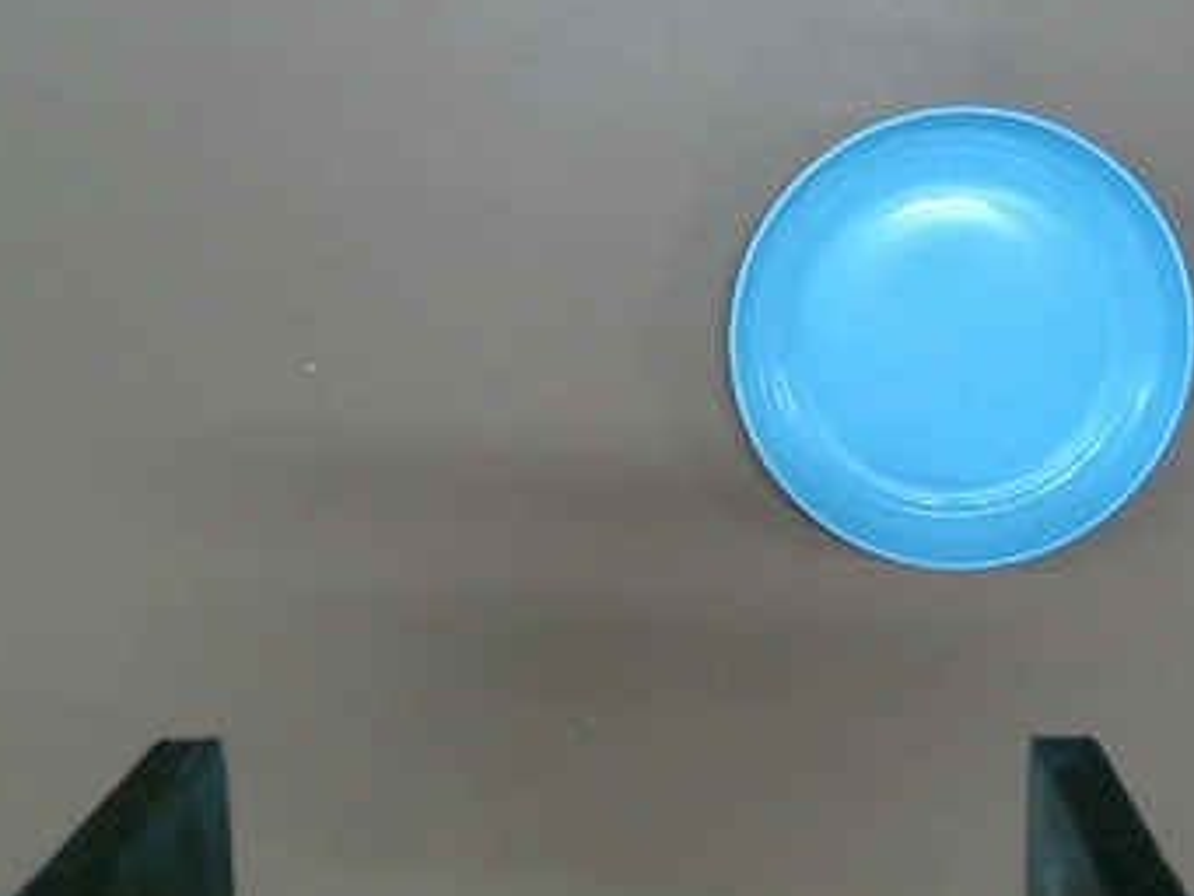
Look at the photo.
The blue plate at (961,309) less wide than 100 mm?
1) Yes 2) No
Answer:
2
Say the depth of the blue plate at (961,309).
1) 377 mm 2) 590 mm
Answer:
2
